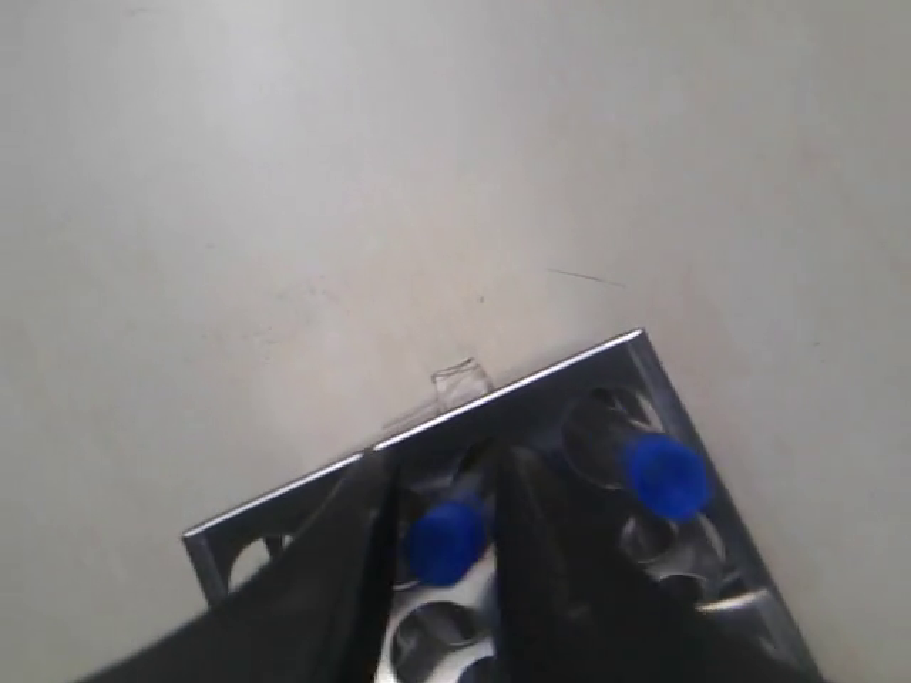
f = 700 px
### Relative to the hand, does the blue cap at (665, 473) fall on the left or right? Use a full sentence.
Horizontally, the blue cap at (665, 473) is offset from the gripper to the right.

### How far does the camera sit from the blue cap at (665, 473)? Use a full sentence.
The range from the camera to the blue cap at (665, 473) is 11.1 cm.

